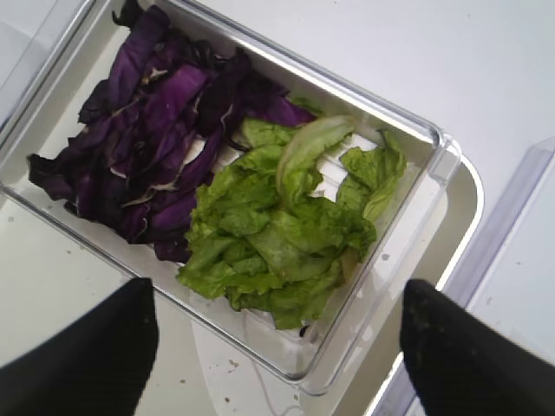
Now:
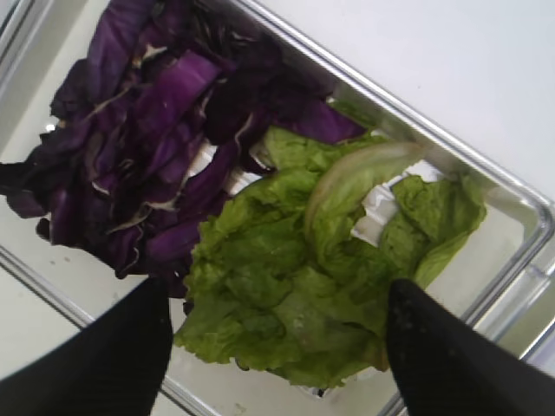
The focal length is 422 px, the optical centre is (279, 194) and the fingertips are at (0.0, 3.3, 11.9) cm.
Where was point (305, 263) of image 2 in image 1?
[278, 209]
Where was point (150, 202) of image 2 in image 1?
[155, 185]
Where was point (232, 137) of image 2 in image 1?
[219, 120]
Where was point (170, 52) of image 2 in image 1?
[169, 73]
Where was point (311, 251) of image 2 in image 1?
[283, 200]
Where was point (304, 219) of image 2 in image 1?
[276, 177]
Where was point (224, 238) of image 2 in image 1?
[215, 200]
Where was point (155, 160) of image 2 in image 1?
[159, 151]
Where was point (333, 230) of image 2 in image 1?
[297, 182]
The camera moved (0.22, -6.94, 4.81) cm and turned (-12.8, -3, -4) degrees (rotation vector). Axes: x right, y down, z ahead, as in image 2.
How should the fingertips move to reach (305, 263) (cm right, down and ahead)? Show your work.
In image 1: (278, 209)
Lens distortion: small
Without the rotation = (278, 209) rotated by (12.8, 3, 4) degrees = (303, 114)
Shift in y = 114 - 263 = -149 px
Pixels from centre = 114 - 194 = -80 px
Depth = (focal length * move down - pixels from centre * move ahead) / shift = (422 * (-6.94) - (-80) * 4.81) / (-149) = (-2928.68 - (-384.8)) / (-149) = -2543.88 / (-149) = 17.1 cm
Right of the camera = (x - centre x) * depth / focal length = (305 - 279) * 17.1 / 422 = 1.1 cm
Down from the camera = (y - centre y) * depth / focal length = (263 - 194) * 17.1 / 422 = 2.8 cm
Offset = (right, down, depth) - fingertips = (1.1, 2.8, 17.1) - (0.0, 3.3, 11.9) = (1.1, -0.5, 5.2) cm
Would closing now pinch that exact spot? no
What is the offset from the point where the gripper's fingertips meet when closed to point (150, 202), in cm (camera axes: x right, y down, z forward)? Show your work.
In image 1: (155, 185)
Lens distortion: small
Without the rotation = (155, 185) rotated by (12.8, 3, 4) degrees = (179, 81)
Shift in y = 81 - 202 = -121 px
Pixels from centre = 81 - 194 = -113 px
Depth = (focal length * move down - pixels from centre * move ahead) / shift = (422 * (-6.94) - (-113) * 4.81) / (-121) = (-2928.68 - (-543.53)) / (-121) = -2385.15 / (-121) = 19.7 cm
Right of the camera = (x - centre x) * depth / focal length = (150 - 279) * 19.7 / 422 = -6.0 cm
Down from the camera = (y - centre y) * depth / focal length = (202 - 194) * 19.7 / 422 = 0.4 cm
Offset = (right, down, depth) - fingertips = (-6.0, 0.4, 19.7) - (0.0, 3.3, 11.9) = (-6.0, -2.9, 7.8) cm
Would closing now pinch that exact spot? no
